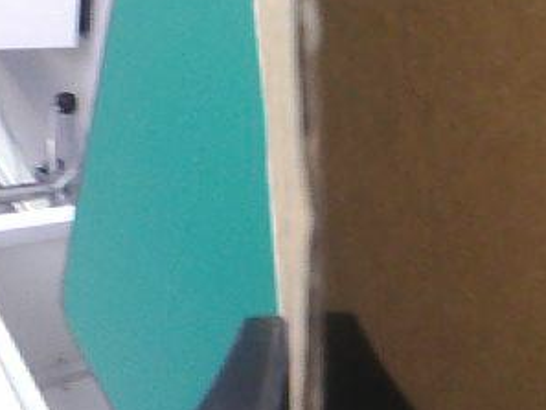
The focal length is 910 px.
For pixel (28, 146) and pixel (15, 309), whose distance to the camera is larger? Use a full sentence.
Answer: From the camera's viewpoint, the farther of pixel (28, 146) and pixel (15, 309) is pixel (28, 146).
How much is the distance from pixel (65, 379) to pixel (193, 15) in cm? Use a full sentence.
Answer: Between pixel (65, 379) and pixel (193, 15), the distance is 135 centimeters.
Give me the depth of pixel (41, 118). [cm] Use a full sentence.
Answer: The range from the camera to pixel (41, 118) is 271 centimeters.
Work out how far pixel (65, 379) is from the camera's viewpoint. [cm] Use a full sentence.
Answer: The distance from the camera to pixel (65, 379) comes out to 174 centimeters.
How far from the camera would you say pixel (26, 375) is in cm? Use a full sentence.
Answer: The camera depth at pixel (26, 375) is 151 centimeters.
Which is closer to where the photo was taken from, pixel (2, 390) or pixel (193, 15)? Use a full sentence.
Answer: Looking at pixel (2, 390) and pixel (193, 15), what sits nearer the lens is pixel (193, 15).
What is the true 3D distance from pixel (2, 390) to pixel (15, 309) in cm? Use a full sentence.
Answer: A string stretched from pixel (2, 390) to pixel (15, 309) would measure 31 centimeters.
